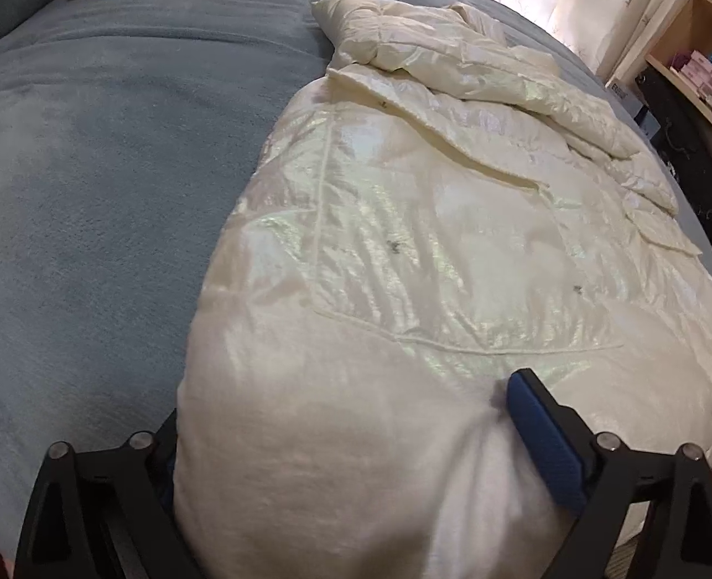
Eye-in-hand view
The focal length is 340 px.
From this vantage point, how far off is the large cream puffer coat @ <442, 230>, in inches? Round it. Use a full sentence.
The large cream puffer coat @ <442, 230> sits 6 in from the camera.
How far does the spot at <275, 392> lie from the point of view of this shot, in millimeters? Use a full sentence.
From the lens, the spot at <275, 392> is about 87 mm away.
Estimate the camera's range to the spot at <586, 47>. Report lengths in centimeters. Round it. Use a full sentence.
The distance between the lens and the spot at <586, 47> is 111 cm.
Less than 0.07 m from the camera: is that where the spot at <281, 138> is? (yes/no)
no
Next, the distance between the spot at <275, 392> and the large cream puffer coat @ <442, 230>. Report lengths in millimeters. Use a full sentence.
The spot at <275, 392> and the large cream puffer coat @ <442, 230> are 111 mm apart.
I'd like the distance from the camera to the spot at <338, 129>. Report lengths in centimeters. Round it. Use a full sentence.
The camera is separated from the spot at <338, 129> by 17 cm.
